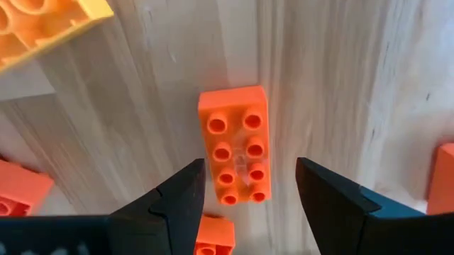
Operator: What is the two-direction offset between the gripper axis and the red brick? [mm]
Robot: 7 to the left and 8 up
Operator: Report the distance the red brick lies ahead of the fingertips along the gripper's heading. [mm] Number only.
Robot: 7
